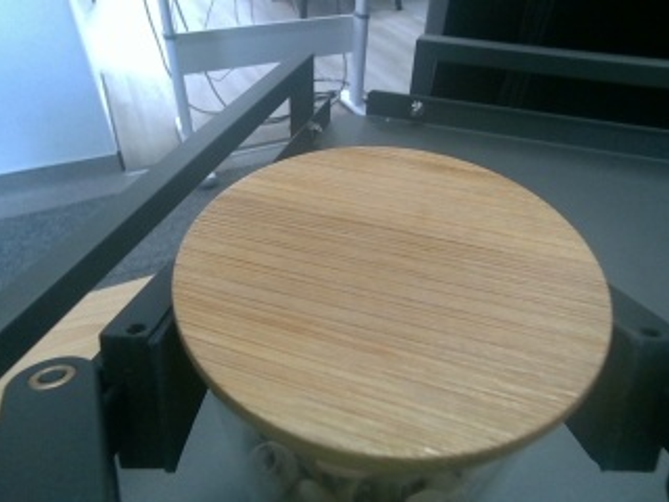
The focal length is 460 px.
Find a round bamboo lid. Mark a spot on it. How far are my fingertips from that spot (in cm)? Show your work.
Where the fingertips would meet: pixel (368, 281), depth ≈ 11.4 cm
Round bamboo lid: pixel (389, 304), depth ≈ 5.6 cm
Ahead = object depth - fingertip depth = 5.6 - 11.4 = -5.8 cm
Right of the fingertips ≈ -0.2 cm
Down from the fingertips ≈ -0.1 cm
Distance = √(ahead² + right² + down²) = √((-5.8)² + (-0.2)² + (-0.1)²) = 5.8 cm
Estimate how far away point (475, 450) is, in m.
0.04
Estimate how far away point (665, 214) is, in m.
0.24
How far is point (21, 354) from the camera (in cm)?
11.3
